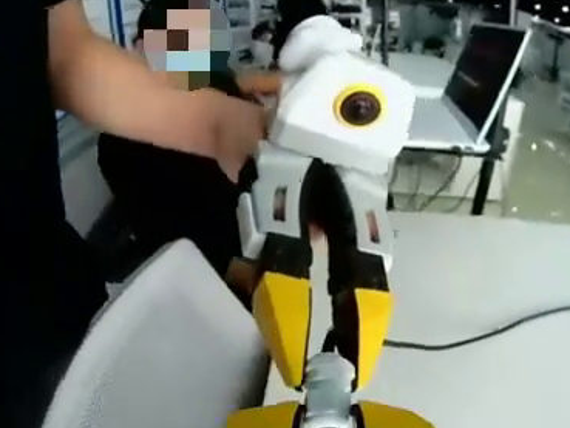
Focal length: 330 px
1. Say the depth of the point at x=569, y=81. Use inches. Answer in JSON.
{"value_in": 114.7}
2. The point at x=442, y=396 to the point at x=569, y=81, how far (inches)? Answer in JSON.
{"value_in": 194.9}
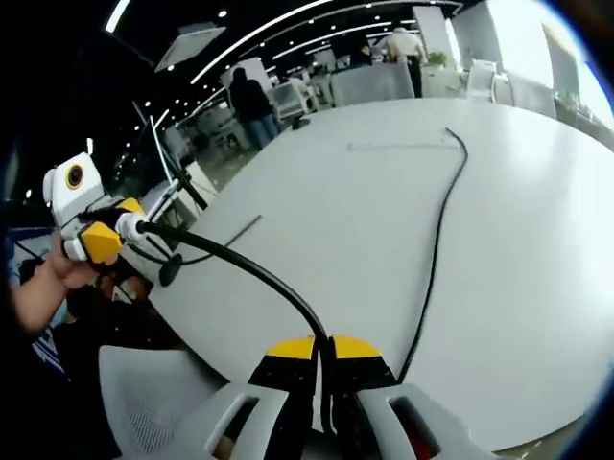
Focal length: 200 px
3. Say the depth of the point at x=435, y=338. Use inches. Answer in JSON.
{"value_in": 6.6}
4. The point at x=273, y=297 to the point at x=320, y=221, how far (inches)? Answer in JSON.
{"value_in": 6.1}
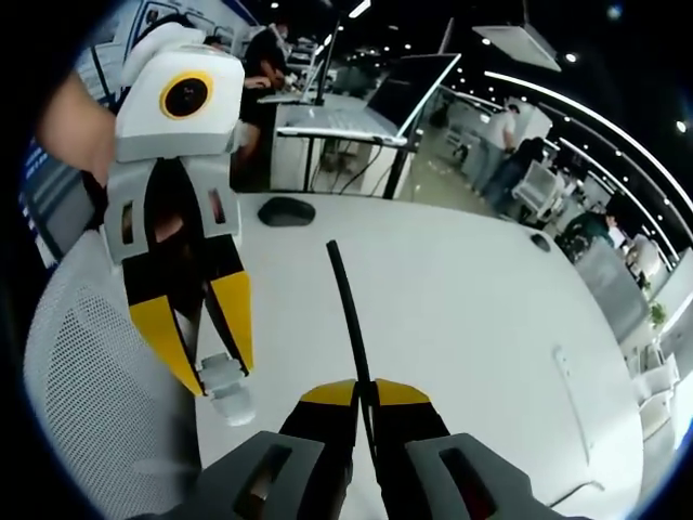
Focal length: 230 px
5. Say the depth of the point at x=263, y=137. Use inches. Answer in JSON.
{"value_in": 55.8}
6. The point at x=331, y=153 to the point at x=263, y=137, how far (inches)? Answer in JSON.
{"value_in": 38.8}
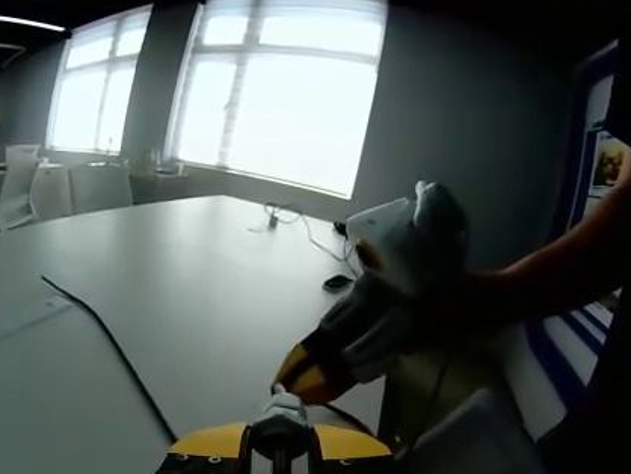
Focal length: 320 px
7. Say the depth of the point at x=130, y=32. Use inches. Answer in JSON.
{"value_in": 111.4}
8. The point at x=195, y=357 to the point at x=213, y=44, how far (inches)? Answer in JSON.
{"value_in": 120.7}
